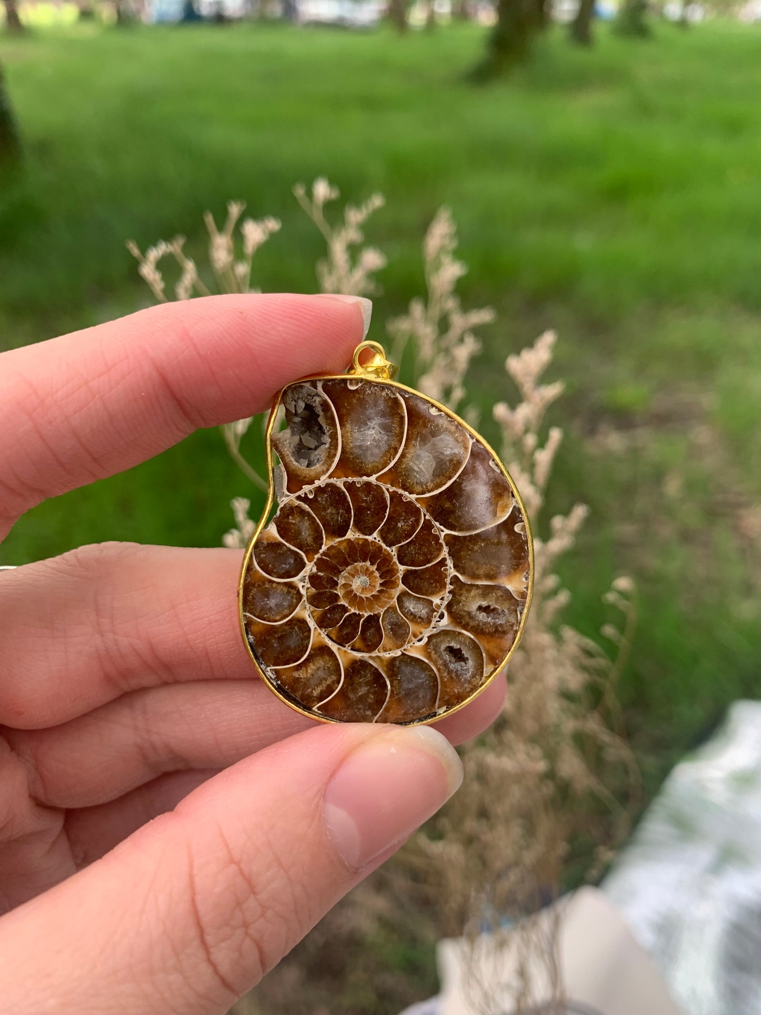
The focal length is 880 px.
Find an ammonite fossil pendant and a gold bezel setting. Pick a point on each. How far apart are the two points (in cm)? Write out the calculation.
Ammonite fossil pendant: at (382, 552), depth: about 9.7 cm
Gold bezel setting: at (384, 377), depth: about 9.8 cm
Offset in the image plane: about 1.9 cm
Depth offset = 9.8 - 9.7 = 0.1 cm
Straight-line distance = sqrt(offset in the image plane^2 + depth offset^2) = sqrt(1.9^2 + 0.1^2) = 1.9 cm
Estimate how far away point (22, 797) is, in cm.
10.1
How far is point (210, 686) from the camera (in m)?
0.11
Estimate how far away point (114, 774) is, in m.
0.11
